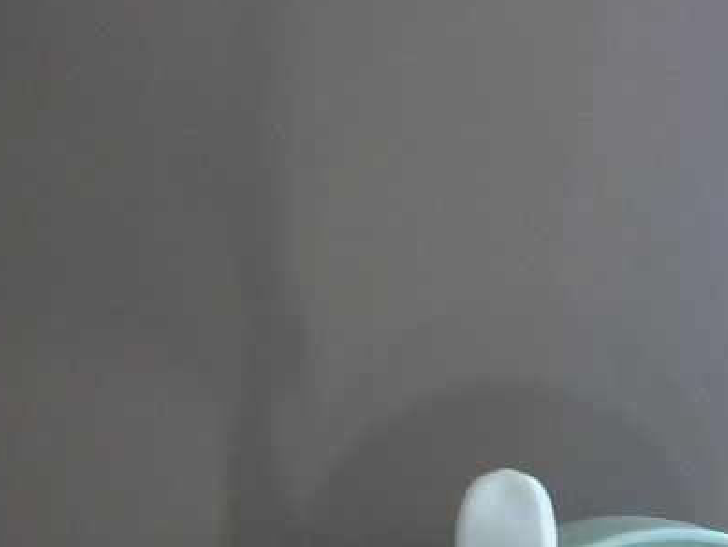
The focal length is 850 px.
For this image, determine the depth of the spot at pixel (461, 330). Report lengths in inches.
That's 9.8 inches.
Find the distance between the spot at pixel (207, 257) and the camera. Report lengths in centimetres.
Looks like 23.7 centimetres.
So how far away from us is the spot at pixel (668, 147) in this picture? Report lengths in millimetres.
About 257 millimetres.
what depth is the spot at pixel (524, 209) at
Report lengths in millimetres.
It's about 251 millimetres away.
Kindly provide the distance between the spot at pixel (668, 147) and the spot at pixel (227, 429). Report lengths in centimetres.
Estimated: 15.6 centimetres.
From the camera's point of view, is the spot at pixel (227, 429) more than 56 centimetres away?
No.
